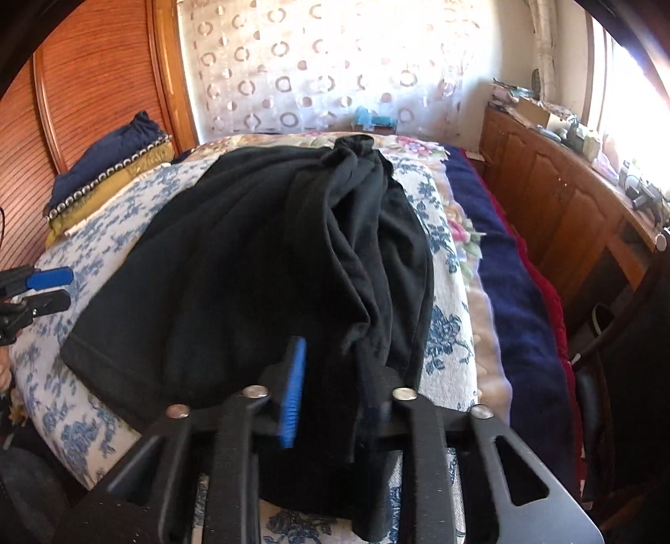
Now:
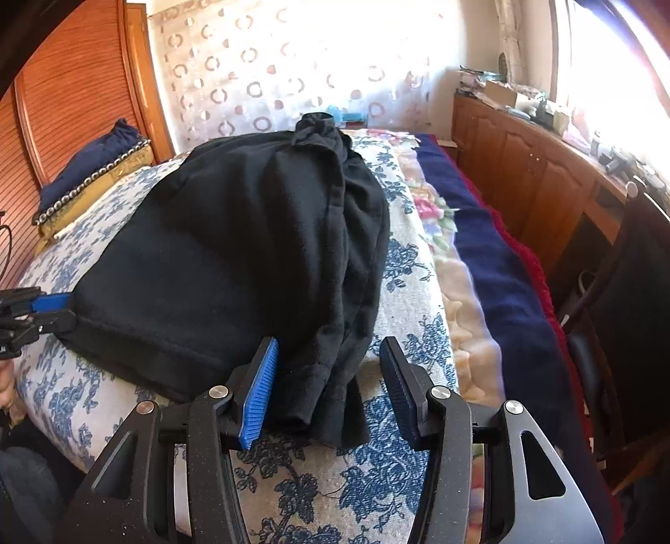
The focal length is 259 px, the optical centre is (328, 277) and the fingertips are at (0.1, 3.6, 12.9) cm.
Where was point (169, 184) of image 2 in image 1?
[190, 197]
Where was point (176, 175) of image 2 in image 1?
[198, 188]
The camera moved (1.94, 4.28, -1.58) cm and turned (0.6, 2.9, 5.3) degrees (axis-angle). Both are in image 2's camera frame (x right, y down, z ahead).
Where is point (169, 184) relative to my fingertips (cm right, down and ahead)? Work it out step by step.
Match in image 1: (190, 197)
Lens distortion: too large to triangulate
Depth: about 21.2 cm
Right of the camera: about -15.9 cm
Down from the camera: about -9.4 cm
From the fingertips = (right, down, depth) - fingertips = (-15.9, -9.4, 21.2) - (0.1, 3.6, 12.9) = (-16.0, -13.0, 8.3) cm
Between the fingers? no
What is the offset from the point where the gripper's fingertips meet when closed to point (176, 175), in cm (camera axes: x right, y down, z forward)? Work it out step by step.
Match in image 1: (198, 188)
Lens distortion: too large to triangulate
Depth: about 22.0 cm
Right of the camera: about -15.8 cm
Down from the camera: about -10.7 cm
From the fingertips = (right, down, depth) - fingertips = (-15.8, -10.7, 22.0) - (0.1, 3.6, 12.9) = (-15.9, -14.3, 9.1) cm
Between the fingers? no
